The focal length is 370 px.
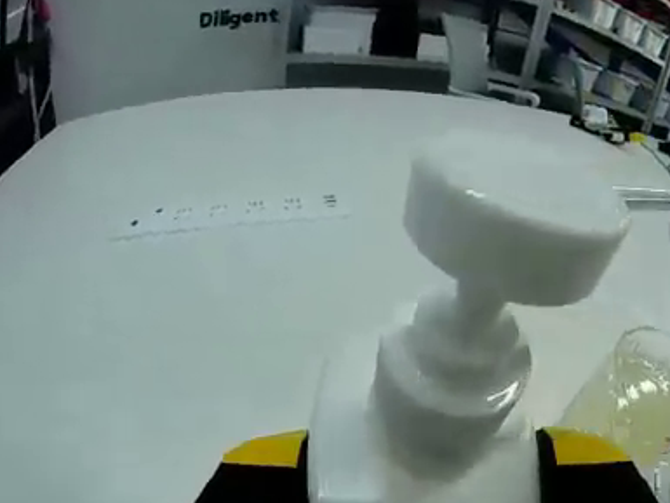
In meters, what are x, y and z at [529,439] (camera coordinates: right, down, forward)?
(0.048, 0.049, 0.077)

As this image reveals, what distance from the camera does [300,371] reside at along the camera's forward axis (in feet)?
0.790

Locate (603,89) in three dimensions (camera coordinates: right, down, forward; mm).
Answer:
(2156, -1452, 2305)

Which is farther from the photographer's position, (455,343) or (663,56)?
(663,56)

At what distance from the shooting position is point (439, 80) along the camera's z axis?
2.414m

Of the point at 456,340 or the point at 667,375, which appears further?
the point at 667,375

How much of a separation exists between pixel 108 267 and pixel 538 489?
15.08 inches

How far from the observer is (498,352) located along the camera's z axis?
0.065 metres

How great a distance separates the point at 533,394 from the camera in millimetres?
217

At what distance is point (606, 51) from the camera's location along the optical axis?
2.486 metres

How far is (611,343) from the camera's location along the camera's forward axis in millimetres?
248

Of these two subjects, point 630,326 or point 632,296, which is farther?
point 632,296

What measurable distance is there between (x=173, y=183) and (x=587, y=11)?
2935 mm

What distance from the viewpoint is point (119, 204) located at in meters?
0.419

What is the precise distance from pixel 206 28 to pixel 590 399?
106.49 inches

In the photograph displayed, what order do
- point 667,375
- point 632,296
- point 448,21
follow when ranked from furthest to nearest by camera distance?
point 448,21
point 632,296
point 667,375

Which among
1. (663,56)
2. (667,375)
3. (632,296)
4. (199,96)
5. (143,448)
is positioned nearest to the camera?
(667,375)

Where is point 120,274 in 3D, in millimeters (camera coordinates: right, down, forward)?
(-212, 18, 317)

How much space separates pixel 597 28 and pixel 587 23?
0.354 feet

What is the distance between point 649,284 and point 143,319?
521 mm

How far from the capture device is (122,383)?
0.737 ft

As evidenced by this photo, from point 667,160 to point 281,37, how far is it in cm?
184.0

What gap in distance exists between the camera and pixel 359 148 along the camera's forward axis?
0.553 m
